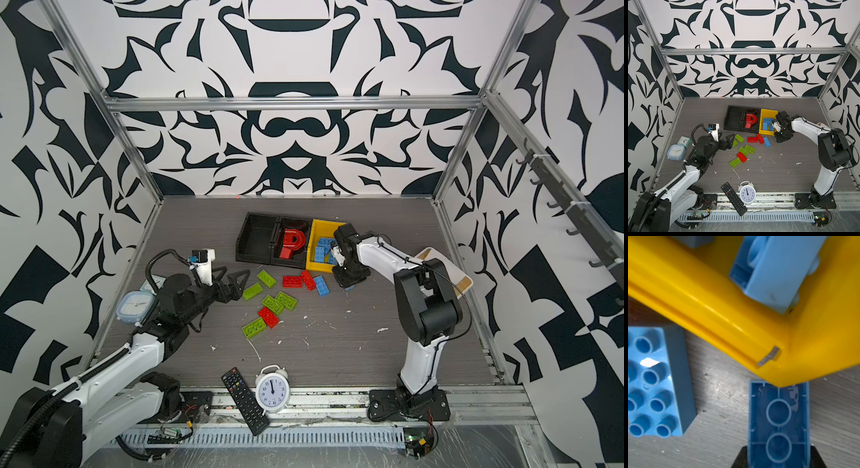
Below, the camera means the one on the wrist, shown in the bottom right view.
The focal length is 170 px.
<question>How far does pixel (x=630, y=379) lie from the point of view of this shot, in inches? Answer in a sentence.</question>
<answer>Measured from the camera, pixel (x=630, y=379) is 4.0 in away.</answer>
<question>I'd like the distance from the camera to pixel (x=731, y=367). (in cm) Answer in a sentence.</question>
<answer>Pixel (x=731, y=367) appears at a camera distance of 11.3 cm.</answer>
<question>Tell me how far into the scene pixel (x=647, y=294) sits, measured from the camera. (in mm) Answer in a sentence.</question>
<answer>In camera coordinates, pixel (x=647, y=294) has a depth of 71 mm.</answer>
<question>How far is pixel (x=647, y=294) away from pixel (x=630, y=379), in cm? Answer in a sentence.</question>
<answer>Between pixel (x=647, y=294) and pixel (x=630, y=379), the distance is 5.2 cm.</answer>
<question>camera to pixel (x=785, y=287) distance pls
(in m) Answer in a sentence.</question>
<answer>The range from the camera to pixel (x=785, y=287) is 0.062 m.</answer>
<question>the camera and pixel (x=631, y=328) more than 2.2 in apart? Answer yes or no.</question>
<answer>yes</answer>
